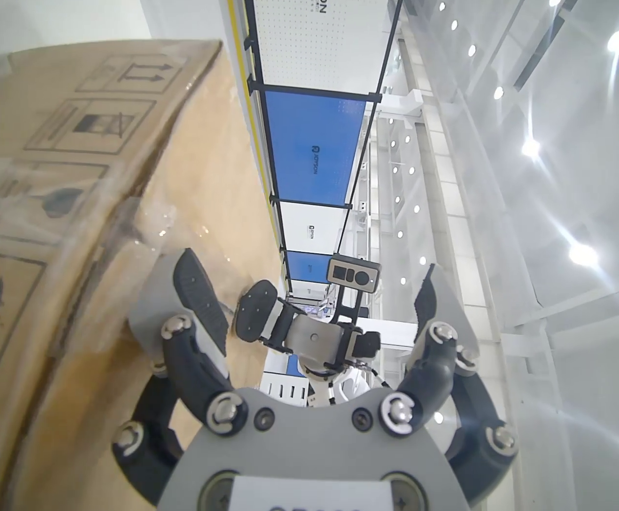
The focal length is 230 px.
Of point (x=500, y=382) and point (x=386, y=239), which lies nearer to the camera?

The closer one is point (x=500, y=382).

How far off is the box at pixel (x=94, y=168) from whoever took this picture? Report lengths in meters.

Roughly 0.08 meters.

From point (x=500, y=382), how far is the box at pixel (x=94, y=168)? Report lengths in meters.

Just about 7.26 meters.

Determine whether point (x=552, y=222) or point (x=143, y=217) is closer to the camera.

Closer: point (x=143, y=217)

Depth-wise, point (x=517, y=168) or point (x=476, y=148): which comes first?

Point (x=517, y=168) is nearer the lens.

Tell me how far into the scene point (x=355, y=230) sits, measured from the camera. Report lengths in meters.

The camera is 8.11 meters from point (x=355, y=230).

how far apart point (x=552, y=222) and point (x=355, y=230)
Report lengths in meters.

They're about 5.08 meters apart.

